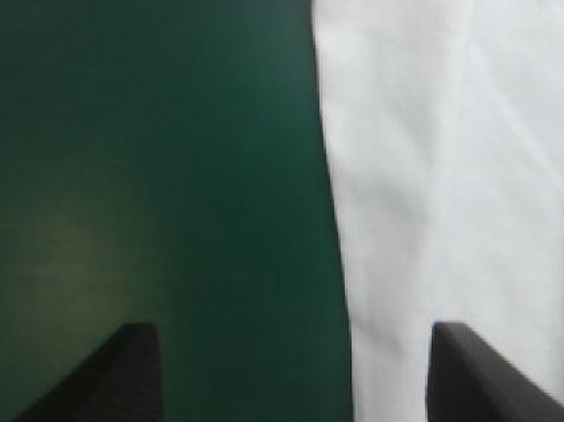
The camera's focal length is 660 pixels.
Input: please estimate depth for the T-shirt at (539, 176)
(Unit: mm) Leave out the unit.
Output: 223
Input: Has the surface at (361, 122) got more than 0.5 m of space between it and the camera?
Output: Nope
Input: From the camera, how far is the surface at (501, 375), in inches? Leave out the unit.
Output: 3.8
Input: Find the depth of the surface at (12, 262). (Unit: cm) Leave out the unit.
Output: 24.5
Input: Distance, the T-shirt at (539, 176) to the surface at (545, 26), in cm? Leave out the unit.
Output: 5.0
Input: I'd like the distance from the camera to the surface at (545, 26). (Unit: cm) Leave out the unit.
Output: 21.9
